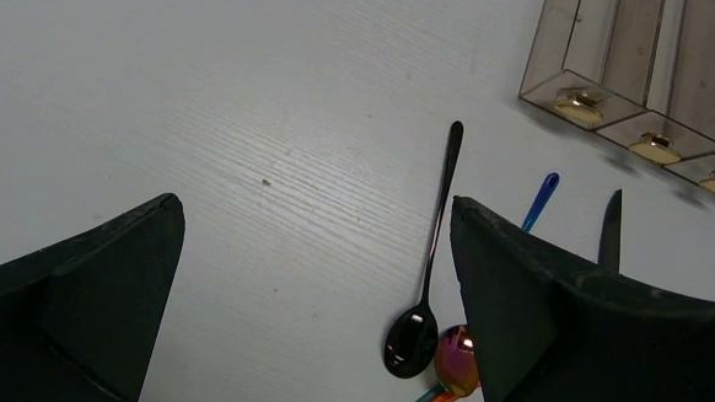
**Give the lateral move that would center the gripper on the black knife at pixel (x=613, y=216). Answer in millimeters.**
257 millimeters right

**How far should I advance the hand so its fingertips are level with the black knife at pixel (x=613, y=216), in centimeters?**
about 14.7 centimeters

